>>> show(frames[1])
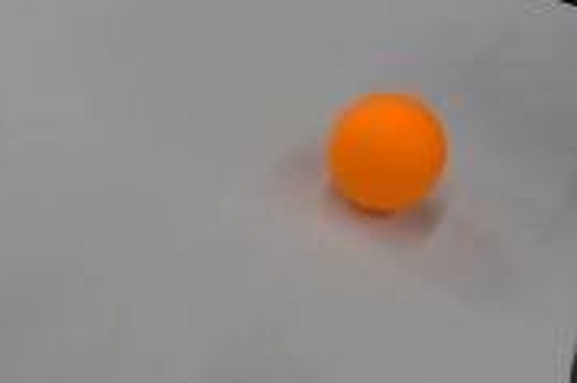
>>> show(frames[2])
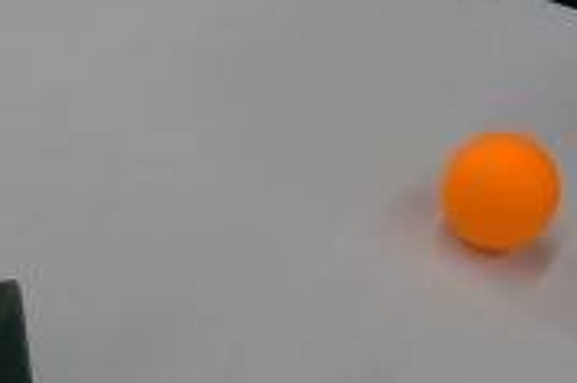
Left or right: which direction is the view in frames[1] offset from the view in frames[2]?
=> Right.
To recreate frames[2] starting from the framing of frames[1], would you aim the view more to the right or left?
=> Left.
